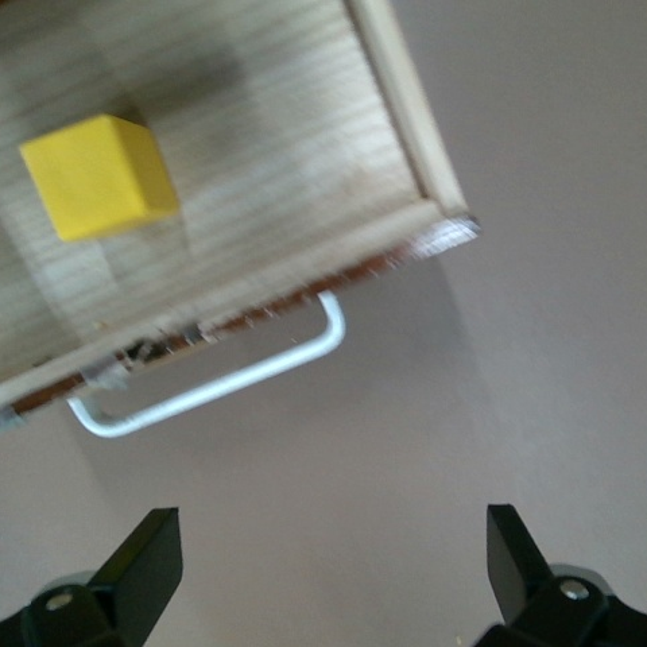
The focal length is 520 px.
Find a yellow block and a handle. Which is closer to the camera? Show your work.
Yellow block: at (97, 169), depth ≈ 25.1 cm
Handle: at (90, 417), depth ≈ 29.8 cm
Depths: 25.1 < 29.8
Closer to the camera: yellow block
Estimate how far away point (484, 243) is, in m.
0.41
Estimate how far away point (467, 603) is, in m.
0.47
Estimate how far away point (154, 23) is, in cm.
28.1
